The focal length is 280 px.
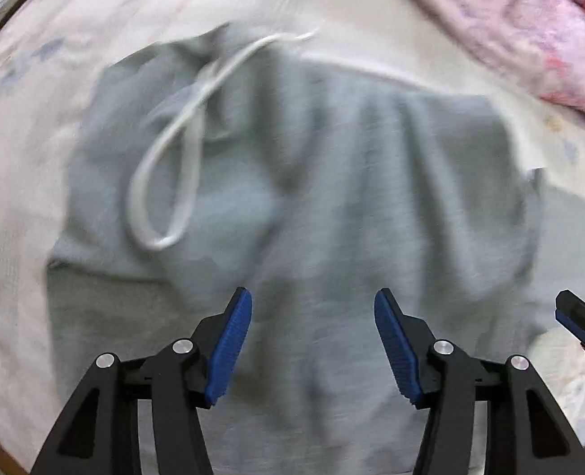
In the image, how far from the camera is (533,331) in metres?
0.200

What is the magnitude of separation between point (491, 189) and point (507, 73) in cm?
22.7

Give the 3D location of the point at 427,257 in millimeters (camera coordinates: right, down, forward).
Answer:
(106, 17, 197)

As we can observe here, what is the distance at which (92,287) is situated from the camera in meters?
0.171

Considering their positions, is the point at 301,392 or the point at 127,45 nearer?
the point at 301,392

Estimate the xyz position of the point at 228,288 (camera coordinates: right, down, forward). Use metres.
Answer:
(-0.045, 0.036, 0.186)

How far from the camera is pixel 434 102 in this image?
20.6 cm

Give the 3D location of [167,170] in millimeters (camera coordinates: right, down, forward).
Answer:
(-97, -50, 191)

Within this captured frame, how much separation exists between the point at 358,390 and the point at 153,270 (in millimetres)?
177

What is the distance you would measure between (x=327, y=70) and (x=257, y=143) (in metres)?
0.094

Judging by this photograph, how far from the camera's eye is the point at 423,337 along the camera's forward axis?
0.268 feet

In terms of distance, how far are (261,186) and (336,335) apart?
122 millimetres

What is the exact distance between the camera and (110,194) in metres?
0.183

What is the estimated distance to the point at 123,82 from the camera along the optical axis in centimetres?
20.0

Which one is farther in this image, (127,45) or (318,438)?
(127,45)

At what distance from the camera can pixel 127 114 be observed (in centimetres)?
19.5

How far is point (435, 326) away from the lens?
7.65 inches

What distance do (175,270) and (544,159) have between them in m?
0.458

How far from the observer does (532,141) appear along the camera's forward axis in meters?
0.249

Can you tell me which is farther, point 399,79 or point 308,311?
point 399,79

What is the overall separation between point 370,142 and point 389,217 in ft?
0.205
